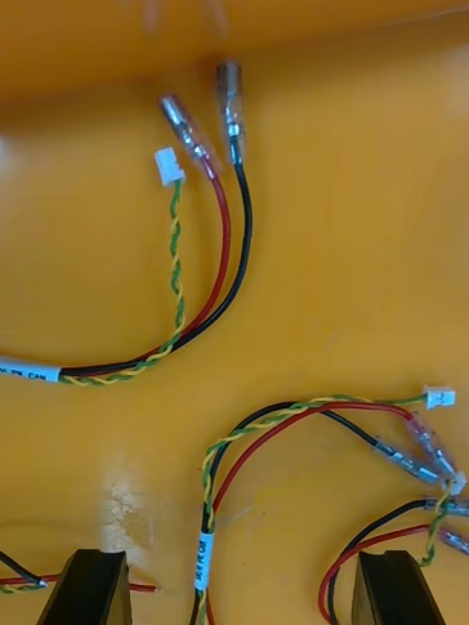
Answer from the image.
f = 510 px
The camera's distance to the spot at (344, 251) comes out to 5 inches.
The spot at (156, 237) sits 5 inches from the camera.
The vector from the spot at (389, 230) to the spot at (174, 454) has a length of 3 inches.
The range from the camera to the spot at (174, 454) is 6 inches.
From where the picture was taken, the spot at (344, 90) is about 5 inches away.
By my estimate, the spot at (215, 427) is 6 inches from the camera.
